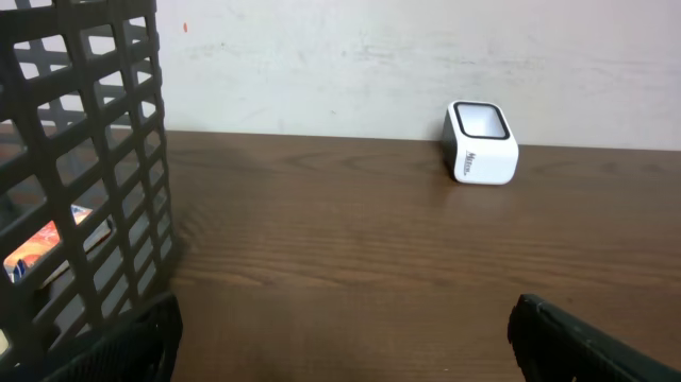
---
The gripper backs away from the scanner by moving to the left.
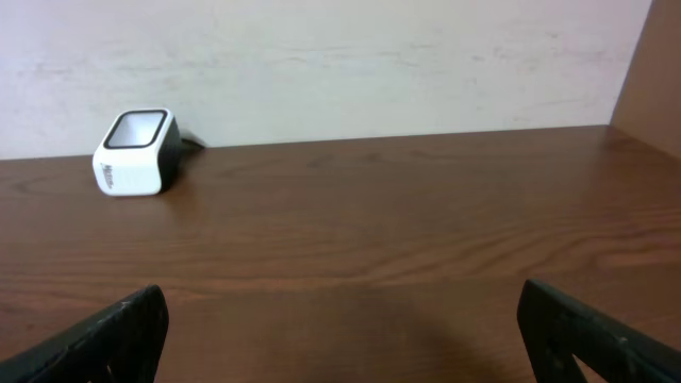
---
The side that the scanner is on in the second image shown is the left.
